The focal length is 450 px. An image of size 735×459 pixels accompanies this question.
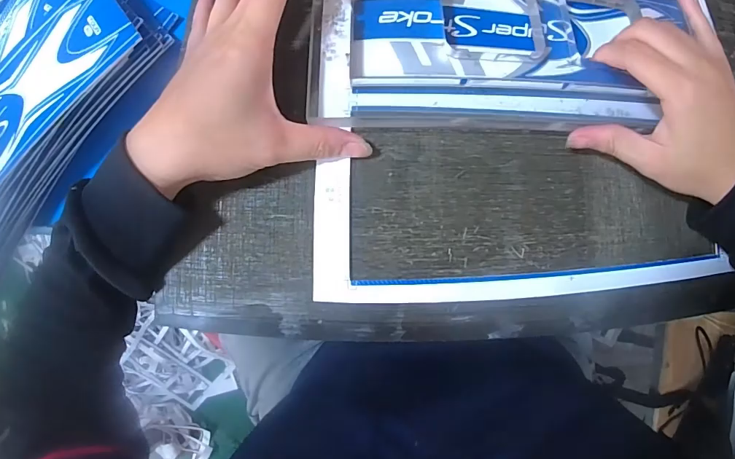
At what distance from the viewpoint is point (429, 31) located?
0.862ft

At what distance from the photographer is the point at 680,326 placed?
58.4cm

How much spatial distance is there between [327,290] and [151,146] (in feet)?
0.415

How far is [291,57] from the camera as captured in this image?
0.901 ft

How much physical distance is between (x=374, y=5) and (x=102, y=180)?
0.201 m

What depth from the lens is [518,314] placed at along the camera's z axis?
0.258 m

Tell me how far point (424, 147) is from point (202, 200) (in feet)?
0.459

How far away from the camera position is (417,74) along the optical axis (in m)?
0.260

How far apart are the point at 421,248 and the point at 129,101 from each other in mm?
230

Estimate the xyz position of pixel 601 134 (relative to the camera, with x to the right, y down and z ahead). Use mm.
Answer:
(145, -56, 246)

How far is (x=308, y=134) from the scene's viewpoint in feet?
0.810

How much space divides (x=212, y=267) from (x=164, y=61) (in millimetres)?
158

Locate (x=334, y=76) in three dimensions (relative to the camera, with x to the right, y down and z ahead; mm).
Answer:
(-20, -93, 262)

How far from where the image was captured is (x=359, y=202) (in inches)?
10.43

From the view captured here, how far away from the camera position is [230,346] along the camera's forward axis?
2.021 feet

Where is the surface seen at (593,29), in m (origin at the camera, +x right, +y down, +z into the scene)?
(0.169, -0.145, 0.277)

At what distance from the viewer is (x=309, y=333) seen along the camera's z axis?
25.7 centimetres

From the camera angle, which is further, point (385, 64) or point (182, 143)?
point (385, 64)

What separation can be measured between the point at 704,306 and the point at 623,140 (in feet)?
0.497

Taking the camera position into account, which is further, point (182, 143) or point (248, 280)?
point (248, 280)
